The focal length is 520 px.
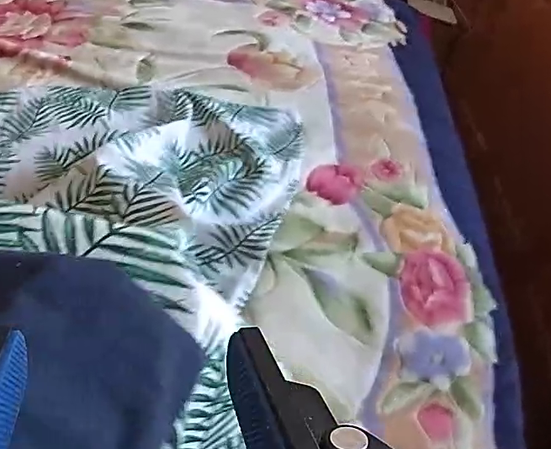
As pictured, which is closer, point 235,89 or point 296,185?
point 296,185

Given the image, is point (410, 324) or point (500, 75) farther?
point (500, 75)

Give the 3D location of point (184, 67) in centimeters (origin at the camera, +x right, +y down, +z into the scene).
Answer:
(-14.7, -26.6, 85.5)

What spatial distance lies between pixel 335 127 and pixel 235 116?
166 millimetres

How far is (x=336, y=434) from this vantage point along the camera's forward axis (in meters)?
0.081

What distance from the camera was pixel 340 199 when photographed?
677 mm

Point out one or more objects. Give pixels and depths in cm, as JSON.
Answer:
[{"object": "floral blanket", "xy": [383, 225], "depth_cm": 63.1}]

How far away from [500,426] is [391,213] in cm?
29.9

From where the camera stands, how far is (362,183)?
716 mm

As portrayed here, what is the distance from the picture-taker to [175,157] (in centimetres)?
65.8

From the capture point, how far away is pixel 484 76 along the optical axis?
4.997 feet

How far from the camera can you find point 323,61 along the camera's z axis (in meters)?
0.954

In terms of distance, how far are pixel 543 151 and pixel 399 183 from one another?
0.727 m

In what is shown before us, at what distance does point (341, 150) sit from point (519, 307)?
0.783 meters

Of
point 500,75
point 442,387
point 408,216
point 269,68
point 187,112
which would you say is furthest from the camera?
point 500,75

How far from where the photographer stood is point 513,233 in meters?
1.317

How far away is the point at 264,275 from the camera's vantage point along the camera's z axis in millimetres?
548

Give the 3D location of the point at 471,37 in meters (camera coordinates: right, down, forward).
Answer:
(0.691, -0.597, 1.598)
